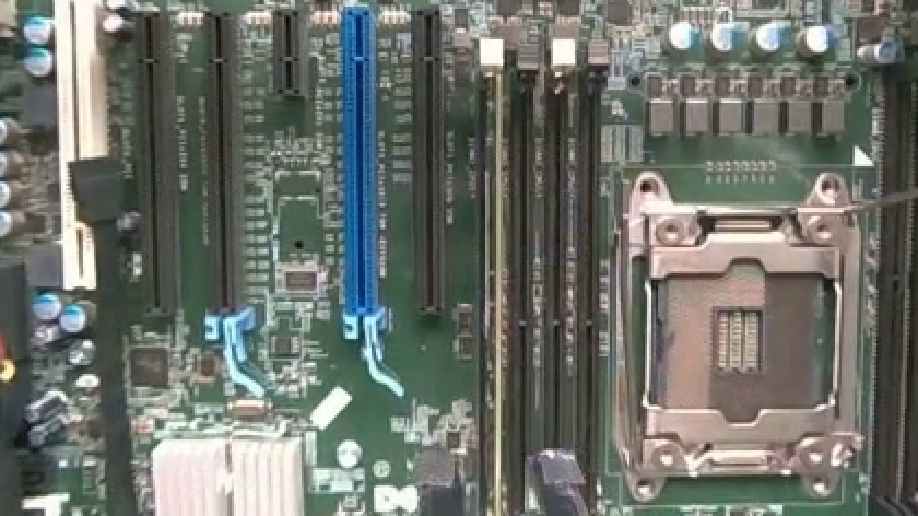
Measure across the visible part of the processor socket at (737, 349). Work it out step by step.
Actual span ≈ 8.4 cm
Opposite edges: (737, 206), (737, 475)
Span in the image = 475 - 206 = 269 px
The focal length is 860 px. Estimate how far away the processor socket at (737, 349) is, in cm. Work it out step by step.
Distance from the camera = focal length * actual span / span in the image = 860 * 8.4 / 269 = 26.9 cm
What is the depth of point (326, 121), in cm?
26.3
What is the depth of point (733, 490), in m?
0.273
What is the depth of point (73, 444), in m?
0.269
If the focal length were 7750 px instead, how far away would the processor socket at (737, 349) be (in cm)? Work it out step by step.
Distance from the camera = focal length * actual span / span in the image = 7750 * 8.4 / 269 = 242.0 cm
